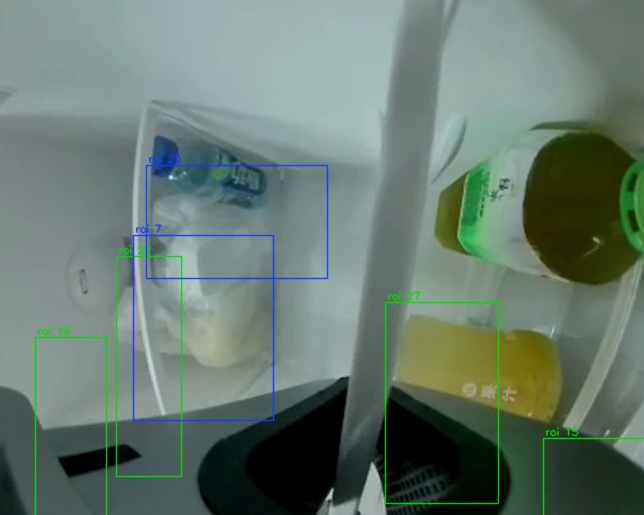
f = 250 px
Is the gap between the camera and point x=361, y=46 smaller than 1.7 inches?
Nope.
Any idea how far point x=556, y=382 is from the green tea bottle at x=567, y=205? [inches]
6.1 inches.
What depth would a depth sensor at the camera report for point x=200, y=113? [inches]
7.7 inches.
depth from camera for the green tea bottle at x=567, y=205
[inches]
3.3 inches.
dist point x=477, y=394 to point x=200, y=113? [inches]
12.9 inches.
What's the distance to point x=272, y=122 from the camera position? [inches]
8.3 inches.
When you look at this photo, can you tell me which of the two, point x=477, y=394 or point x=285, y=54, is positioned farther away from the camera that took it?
Point x=477, y=394.
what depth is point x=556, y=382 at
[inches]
5.3 inches.
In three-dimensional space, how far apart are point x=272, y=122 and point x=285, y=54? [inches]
4.0 inches.
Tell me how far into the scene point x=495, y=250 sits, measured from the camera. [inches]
5.0 inches.
